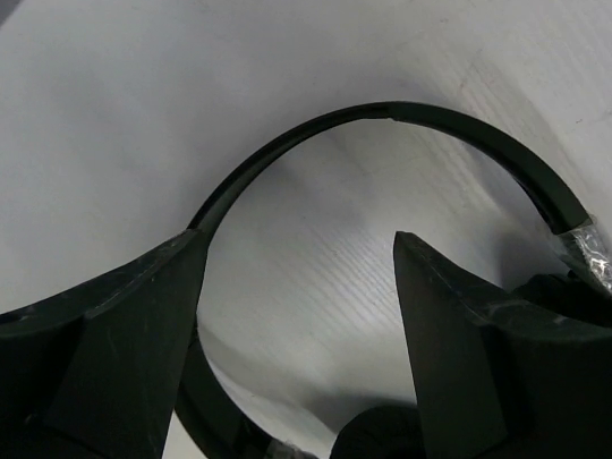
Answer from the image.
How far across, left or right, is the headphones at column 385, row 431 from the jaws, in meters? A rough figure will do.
right 0.04 m
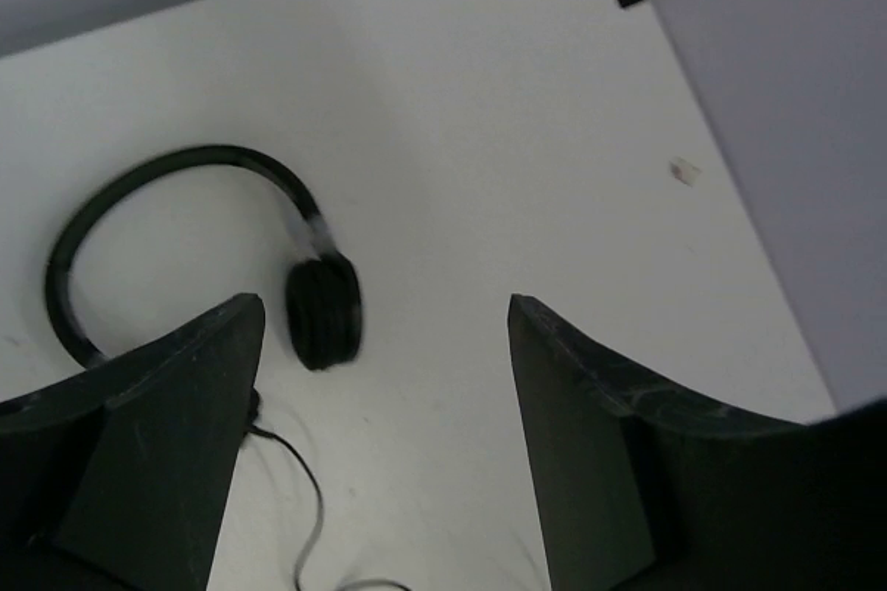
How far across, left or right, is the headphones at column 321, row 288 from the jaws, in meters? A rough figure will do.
left 0.04 m
